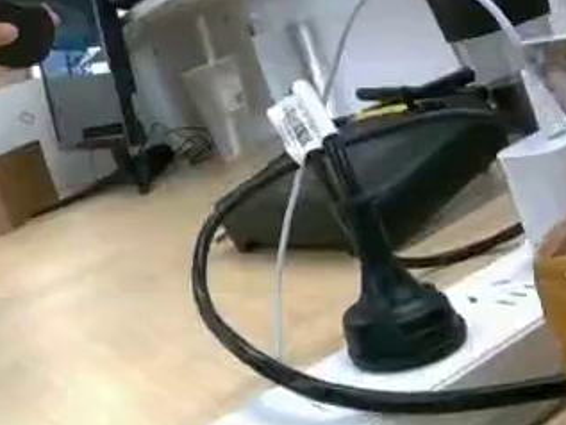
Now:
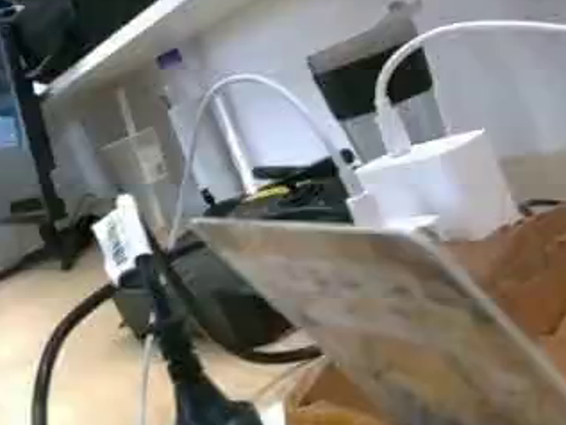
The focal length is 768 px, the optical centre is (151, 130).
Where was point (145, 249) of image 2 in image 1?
[331, 130]
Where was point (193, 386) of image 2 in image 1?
[379, 266]
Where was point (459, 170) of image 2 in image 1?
out of view
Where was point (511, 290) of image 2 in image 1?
out of view
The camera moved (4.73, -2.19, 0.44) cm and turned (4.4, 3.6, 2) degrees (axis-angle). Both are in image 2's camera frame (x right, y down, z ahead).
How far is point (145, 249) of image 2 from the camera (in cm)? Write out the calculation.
Same point in image 1: (331, 130)
Lens distortion: small
With the camera's turn undone = (331, 130) rotated by (-4.4, -3.6, -2) degrees = (282, 183)
Parallax in x = 282 − 145 = 137 px
Pixels from centre = 282 − 151 = 131 px
Depth = (focal length × move right − pixels from centre × move ahead) ÷ parallax = (768 × 4.73 − 131 × 0.44) ÷ 137 = (3632.64 − 57.64) ÷ 137 = 3575 ÷ 137 = 26.1 cm
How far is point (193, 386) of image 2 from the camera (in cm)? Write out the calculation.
Same point in image 1: (379, 266)
Lens distortion: small
With the camera's turn undone = (379, 266) rotated by (-4.4, -3.6, -2) degrees = (336, 318)
Parallax in x = 336 − 193 = 143 px
Pixels from centre = 336 − 151 = 185 px
Depth = (focal length × move right − pixels from centre × move ahead) ÷ parallax = (768 × 4.73 − 185 × 0.44) ÷ 143 = (3632.64 − 81.4) ÷ 143 = 3551.24 ÷ 143 = 24.8 cm
